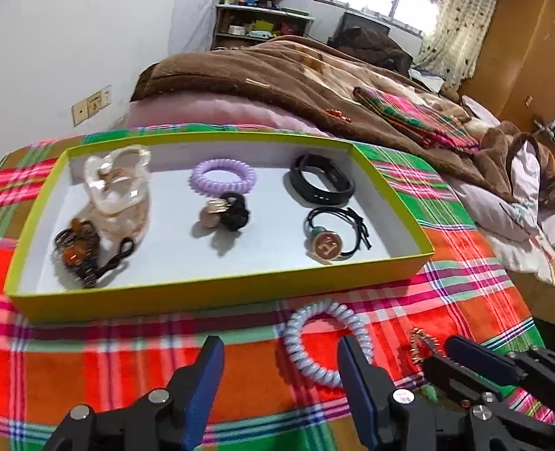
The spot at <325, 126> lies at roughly 0.461 meters from the camera.
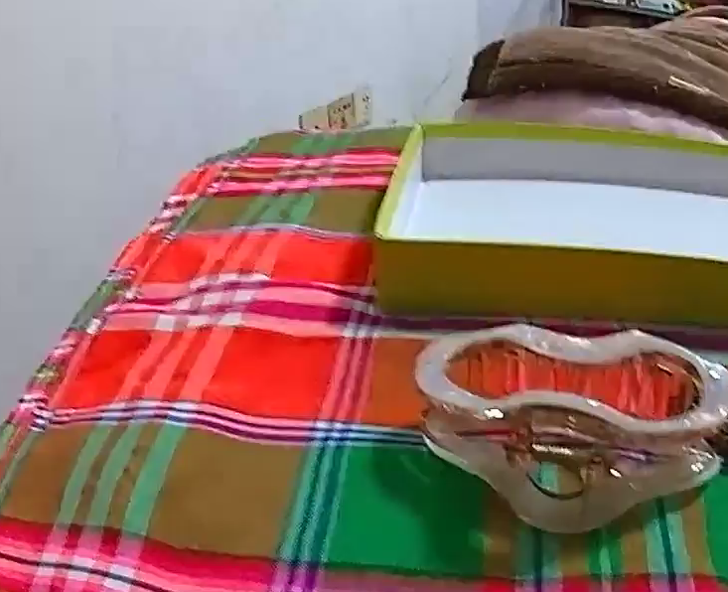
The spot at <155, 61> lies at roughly 0.918 meters from the camera.
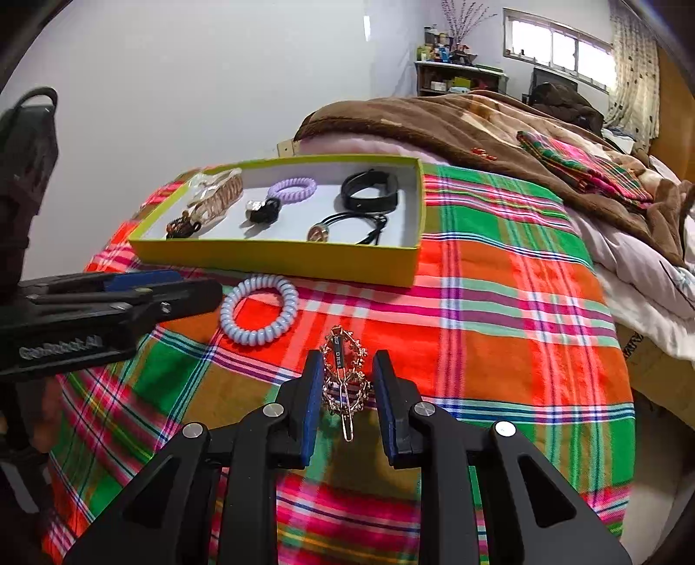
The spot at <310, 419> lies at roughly 0.078 meters from the camera.
